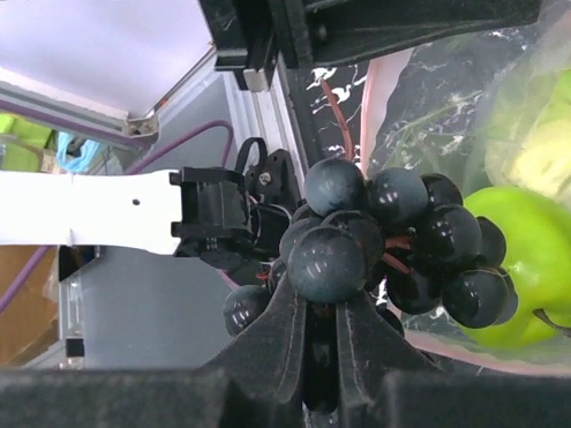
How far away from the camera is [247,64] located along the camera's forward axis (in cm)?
15.6

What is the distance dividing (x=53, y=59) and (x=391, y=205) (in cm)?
67.0

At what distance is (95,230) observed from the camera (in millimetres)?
422

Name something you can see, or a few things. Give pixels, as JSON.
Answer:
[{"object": "green apple", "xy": [523, 261]}]

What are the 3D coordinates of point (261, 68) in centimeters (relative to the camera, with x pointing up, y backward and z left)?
(4.5, -15.7, 0.7)

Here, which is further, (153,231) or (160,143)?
(160,143)

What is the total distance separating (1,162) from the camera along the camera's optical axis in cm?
93.2

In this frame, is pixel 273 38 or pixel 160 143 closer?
pixel 273 38

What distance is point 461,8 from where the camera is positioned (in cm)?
15.7

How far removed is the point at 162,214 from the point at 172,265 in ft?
0.906

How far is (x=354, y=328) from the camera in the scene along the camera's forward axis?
0.312ft

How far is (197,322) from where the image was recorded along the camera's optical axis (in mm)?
642

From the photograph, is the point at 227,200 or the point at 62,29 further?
the point at 62,29

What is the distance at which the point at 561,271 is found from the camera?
0.767 feet

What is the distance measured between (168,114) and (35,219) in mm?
409

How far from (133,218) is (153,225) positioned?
18 mm

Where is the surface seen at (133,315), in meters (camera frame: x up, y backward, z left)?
(-0.148, -0.750, 0.220)

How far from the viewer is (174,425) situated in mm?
32
